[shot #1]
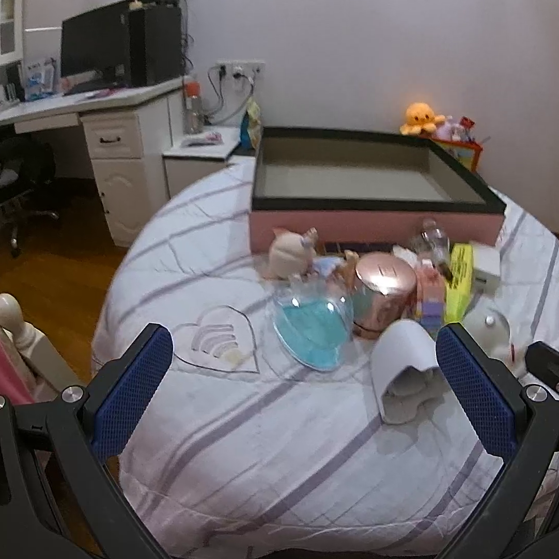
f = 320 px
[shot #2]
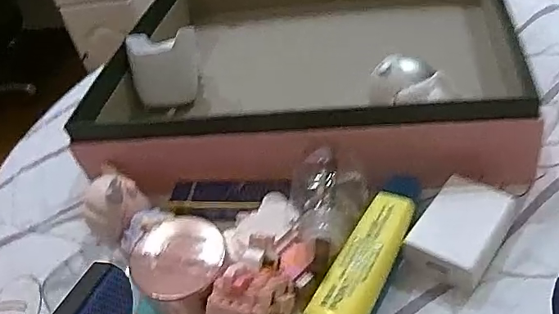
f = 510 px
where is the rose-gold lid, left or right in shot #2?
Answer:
left
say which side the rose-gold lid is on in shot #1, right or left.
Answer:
right
